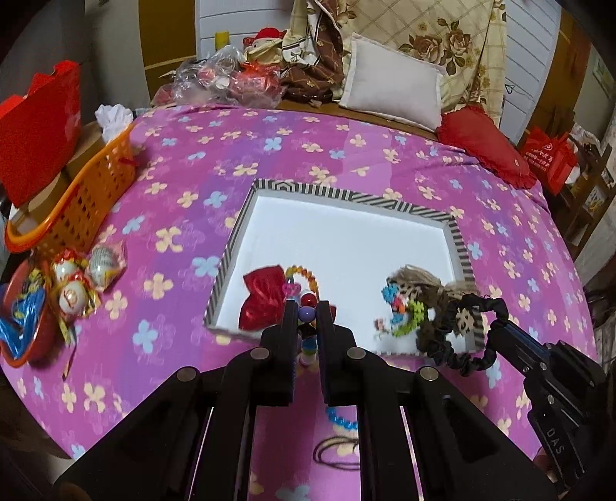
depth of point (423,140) about 0.572m
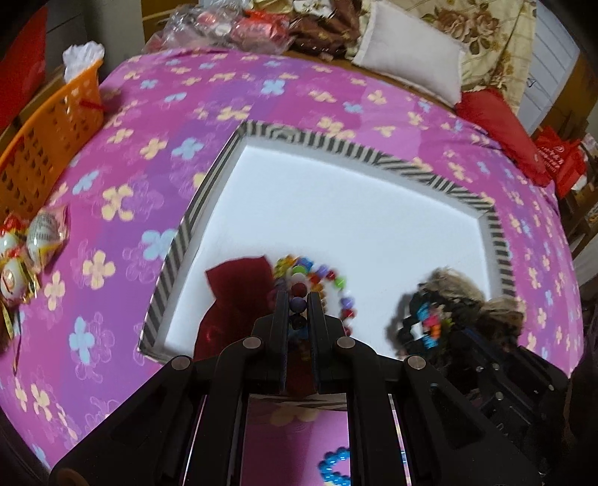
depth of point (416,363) about 0.064m
